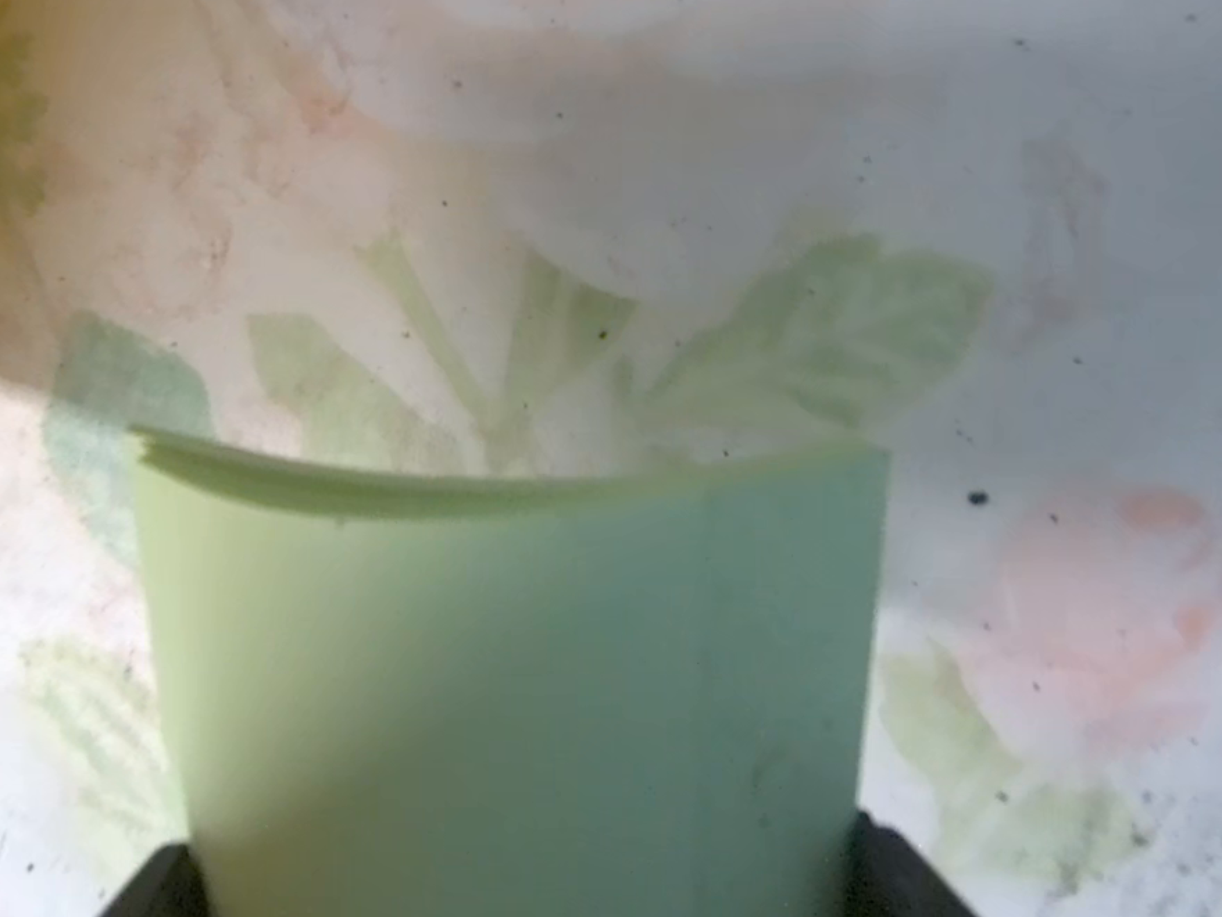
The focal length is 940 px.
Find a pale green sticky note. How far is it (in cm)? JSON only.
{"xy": [514, 744], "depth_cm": 7.1}
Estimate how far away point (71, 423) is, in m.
0.161
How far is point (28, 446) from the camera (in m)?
0.162
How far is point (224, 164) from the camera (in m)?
0.155
